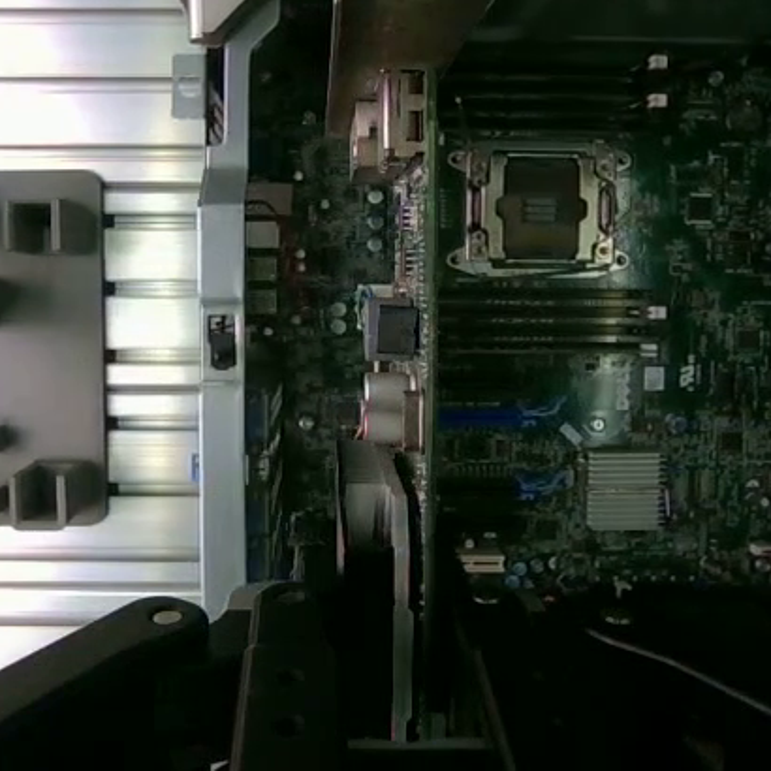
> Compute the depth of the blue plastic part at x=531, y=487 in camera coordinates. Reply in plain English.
The depth is 42.1 cm.
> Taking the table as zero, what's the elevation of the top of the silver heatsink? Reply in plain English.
Its top is 1.9 cm up.
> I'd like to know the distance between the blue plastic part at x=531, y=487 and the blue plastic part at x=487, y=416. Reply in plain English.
Around 4.8 cm.
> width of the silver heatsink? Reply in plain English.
It's about 4.3 cm across.
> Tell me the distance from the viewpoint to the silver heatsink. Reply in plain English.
Roughly 42.0 cm.
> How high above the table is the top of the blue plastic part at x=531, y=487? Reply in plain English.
It reaches 2.3 cm.
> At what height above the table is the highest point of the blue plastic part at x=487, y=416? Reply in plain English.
Its top is 2.0 cm up.
